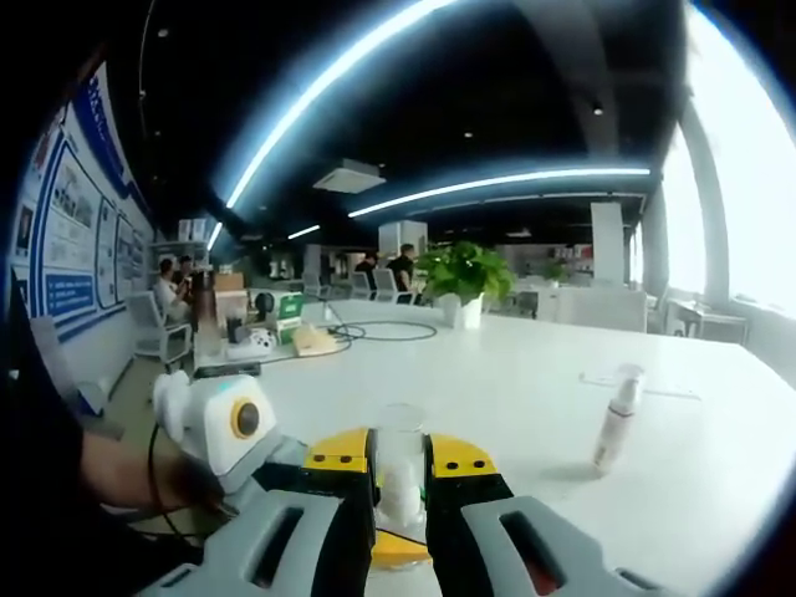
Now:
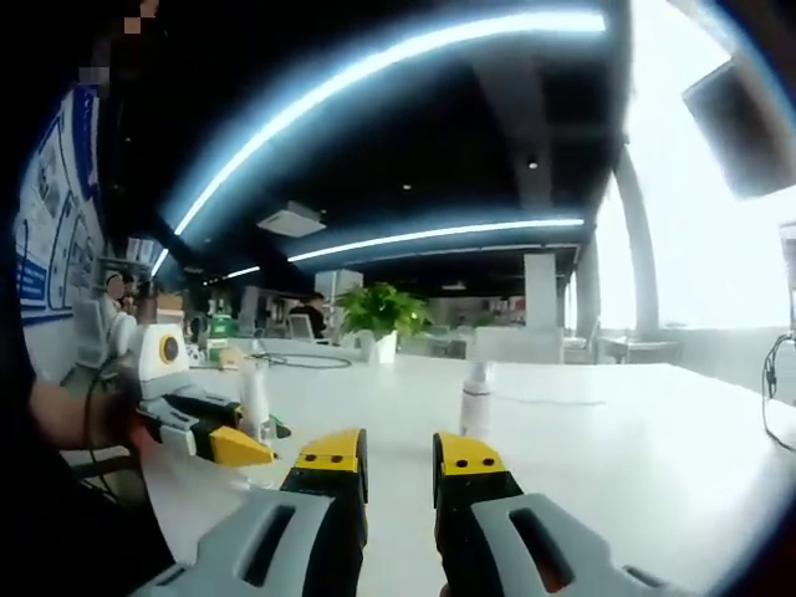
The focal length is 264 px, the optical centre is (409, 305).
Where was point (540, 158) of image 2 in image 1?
[604, 104]
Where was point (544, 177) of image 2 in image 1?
[608, 123]
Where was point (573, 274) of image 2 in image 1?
[639, 224]
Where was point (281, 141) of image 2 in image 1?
[325, 101]
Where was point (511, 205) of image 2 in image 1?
[575, 152]
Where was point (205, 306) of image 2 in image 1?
[267, 269]
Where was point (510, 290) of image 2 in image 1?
[576, 238]
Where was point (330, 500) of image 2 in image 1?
on the gripper
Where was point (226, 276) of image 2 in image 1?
[286, 238]
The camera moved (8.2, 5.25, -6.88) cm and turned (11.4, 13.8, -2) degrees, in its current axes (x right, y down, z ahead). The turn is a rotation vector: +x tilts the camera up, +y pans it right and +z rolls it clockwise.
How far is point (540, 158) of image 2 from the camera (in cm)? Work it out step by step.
In image 1: (604, 104)
Lens distortion: too large to triangulate
Estimated depth ≈ 227.6 cm
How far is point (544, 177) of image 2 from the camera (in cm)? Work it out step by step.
In image 1: (608, 123)
Lens distortion: too large to triangulate
Estimated depth ≈ 256.7 cm
